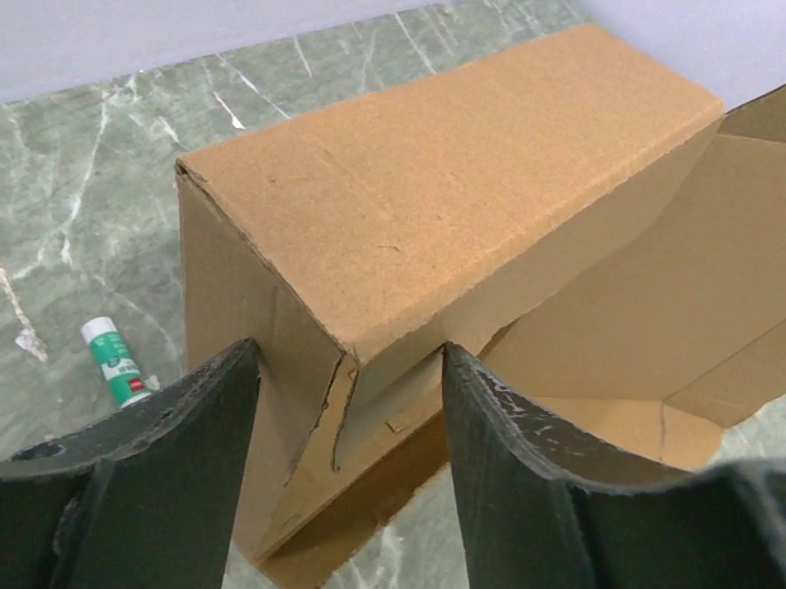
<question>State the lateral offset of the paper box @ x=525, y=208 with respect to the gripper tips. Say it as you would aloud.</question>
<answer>Five centimetres right.</answer>
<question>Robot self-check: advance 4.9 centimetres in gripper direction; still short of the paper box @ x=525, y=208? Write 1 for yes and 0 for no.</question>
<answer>0</answer>
